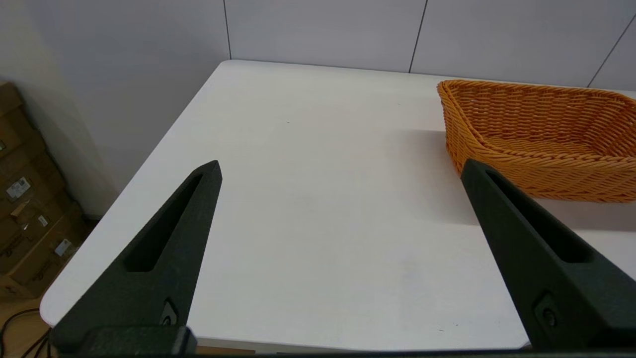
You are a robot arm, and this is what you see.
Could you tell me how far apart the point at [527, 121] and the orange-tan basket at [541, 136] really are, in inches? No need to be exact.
2 inches.
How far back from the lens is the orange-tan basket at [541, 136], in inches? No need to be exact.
22 inches.
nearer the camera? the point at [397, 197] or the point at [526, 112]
The point at [397, 197].
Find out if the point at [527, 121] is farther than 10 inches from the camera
Yes.
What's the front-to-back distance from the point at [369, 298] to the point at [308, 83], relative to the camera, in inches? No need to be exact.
13 inches.
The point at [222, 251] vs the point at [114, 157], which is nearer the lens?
The point at [222, 251].
